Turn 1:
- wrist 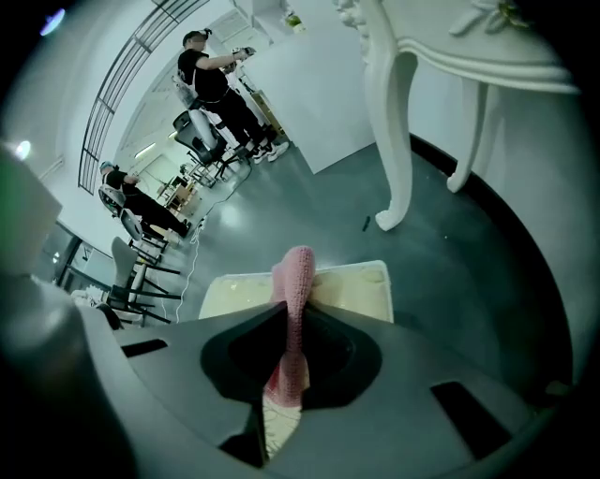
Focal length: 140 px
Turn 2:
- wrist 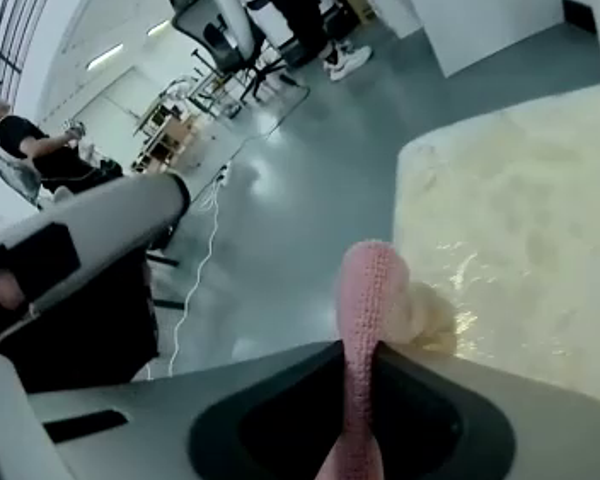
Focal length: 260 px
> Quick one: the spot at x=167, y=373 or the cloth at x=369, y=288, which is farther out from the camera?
the spot at x=167, y=373
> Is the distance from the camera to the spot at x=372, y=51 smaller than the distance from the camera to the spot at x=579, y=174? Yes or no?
no
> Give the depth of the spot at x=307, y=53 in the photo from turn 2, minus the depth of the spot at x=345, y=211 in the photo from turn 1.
116.6 cm
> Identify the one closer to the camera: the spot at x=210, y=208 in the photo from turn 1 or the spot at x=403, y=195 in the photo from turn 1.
the spot at x=403, y=195 in the photo from turn 1
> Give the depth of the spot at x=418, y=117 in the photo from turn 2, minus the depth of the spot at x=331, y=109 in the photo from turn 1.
16.6 cm
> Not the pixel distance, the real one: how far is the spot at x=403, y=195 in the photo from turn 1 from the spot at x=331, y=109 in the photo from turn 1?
63.7 cm
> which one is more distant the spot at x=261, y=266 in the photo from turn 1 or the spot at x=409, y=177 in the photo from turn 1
the spot at x=261, y=266 in the photo from turn 1
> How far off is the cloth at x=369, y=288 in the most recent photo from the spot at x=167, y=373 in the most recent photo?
137.1 cm
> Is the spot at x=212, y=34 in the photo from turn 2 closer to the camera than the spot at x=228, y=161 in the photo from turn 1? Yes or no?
yes
